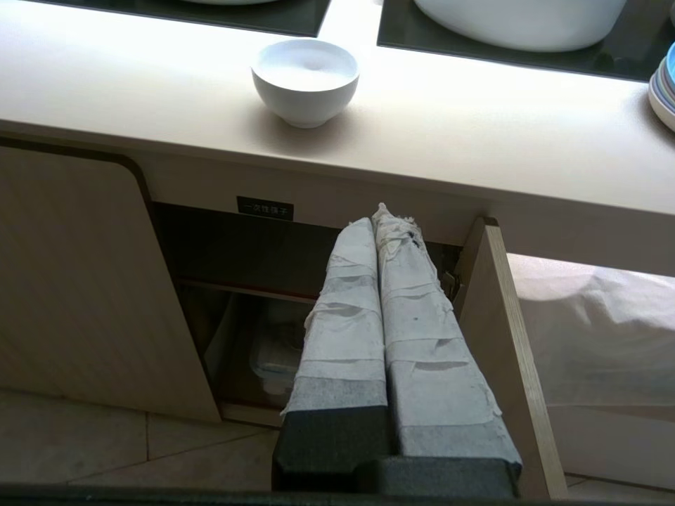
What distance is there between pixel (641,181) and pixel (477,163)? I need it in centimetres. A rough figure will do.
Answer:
18 cm
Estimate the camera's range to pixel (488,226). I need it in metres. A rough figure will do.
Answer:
0.48 m
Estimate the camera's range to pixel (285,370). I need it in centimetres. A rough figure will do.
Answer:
102 cm
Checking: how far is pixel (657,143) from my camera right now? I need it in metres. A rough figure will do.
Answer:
0.54 m
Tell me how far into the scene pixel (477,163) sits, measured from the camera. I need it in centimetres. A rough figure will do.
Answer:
49 cm
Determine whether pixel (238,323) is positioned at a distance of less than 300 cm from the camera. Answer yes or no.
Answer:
yes
